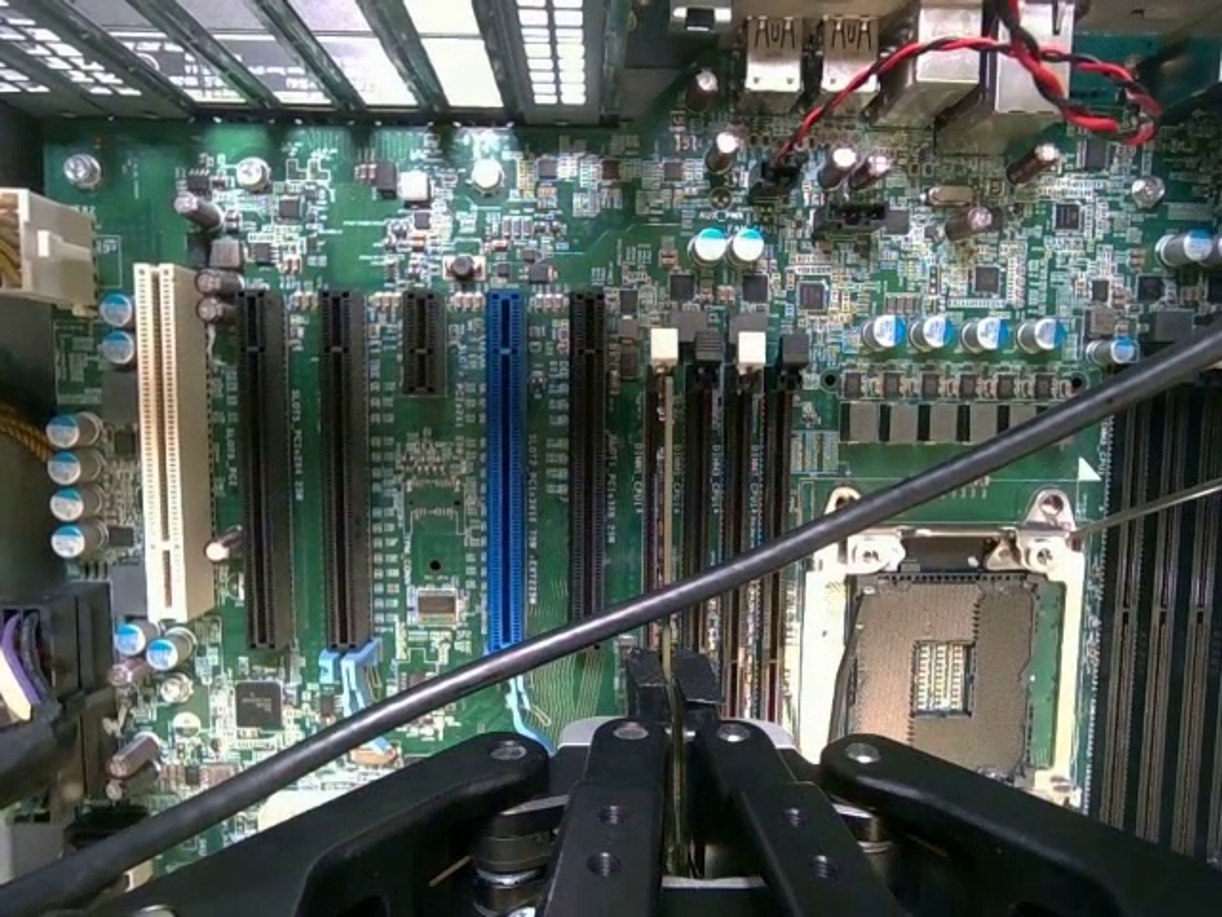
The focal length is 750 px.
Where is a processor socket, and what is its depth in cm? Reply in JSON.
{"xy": [946, 679], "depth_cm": 20.1}
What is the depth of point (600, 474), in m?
0.192
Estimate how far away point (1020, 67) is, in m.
0.162
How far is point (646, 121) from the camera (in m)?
0.189
